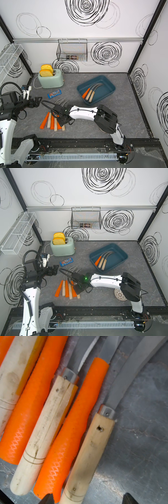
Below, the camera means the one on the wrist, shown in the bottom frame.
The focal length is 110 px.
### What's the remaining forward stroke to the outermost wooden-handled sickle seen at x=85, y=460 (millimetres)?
21

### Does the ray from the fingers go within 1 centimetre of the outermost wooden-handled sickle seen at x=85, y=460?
no

